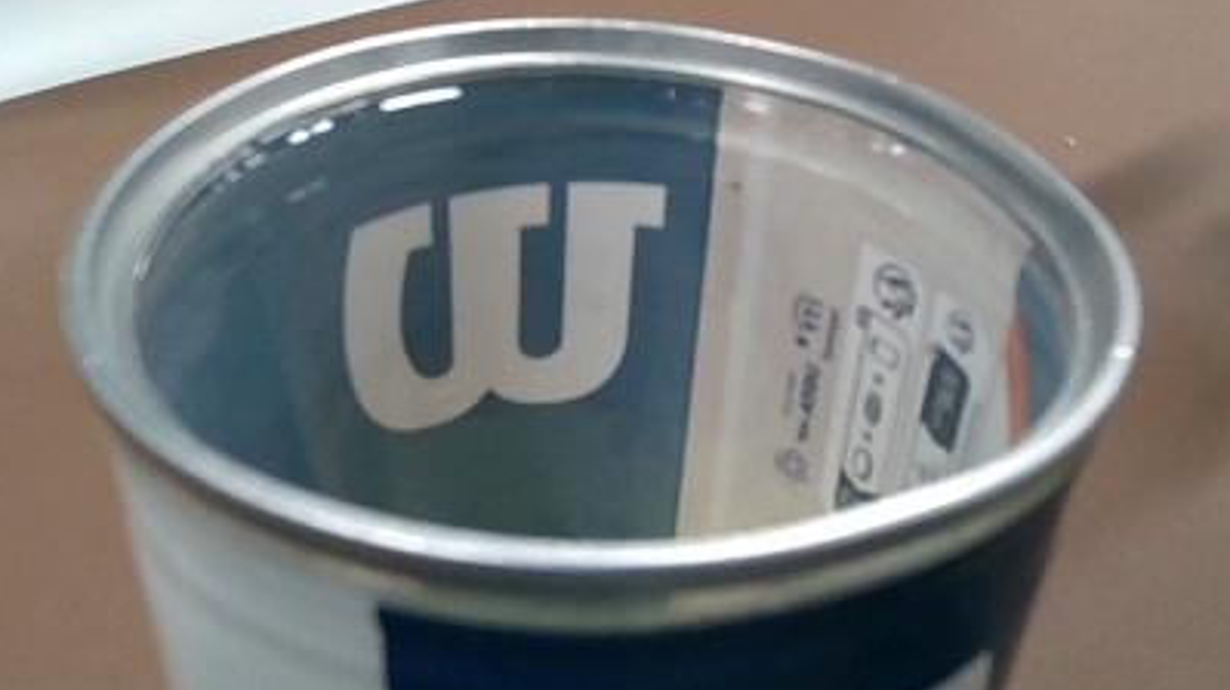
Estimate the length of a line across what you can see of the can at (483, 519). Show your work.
Real size ≈ 6.7 cm
Opposite edges: (131, 519), (1058, 519)
Size in the image = 1058 - 131 = 927 px
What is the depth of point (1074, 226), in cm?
10.5
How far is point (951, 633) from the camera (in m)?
0.084
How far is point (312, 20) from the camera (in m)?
0.537
